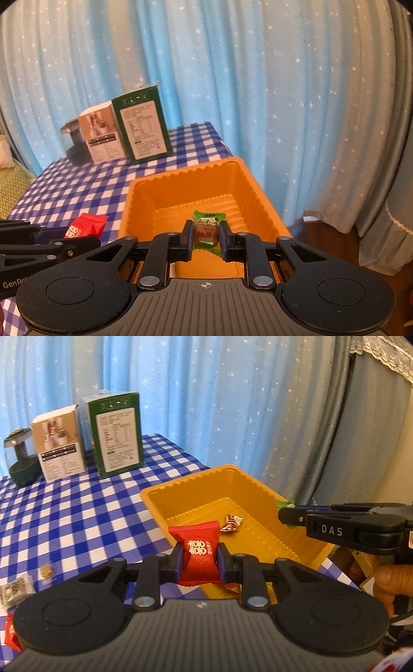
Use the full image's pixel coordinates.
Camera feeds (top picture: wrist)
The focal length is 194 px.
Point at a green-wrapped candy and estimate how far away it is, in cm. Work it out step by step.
Position in the image: (207, 228)
Opposite edges: (204, 250), (209, 212)
Apparent size = sqrt((209 - 204)^2 + (250 - 212)^2) = 38 px
Physical size: about 2.9 cm
Depth = focal length * physical size / apparent size = 194 * 2.9 / 38 = 14.8 cm
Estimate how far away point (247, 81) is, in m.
0.677
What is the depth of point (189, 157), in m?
0.504
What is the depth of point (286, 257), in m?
0.071
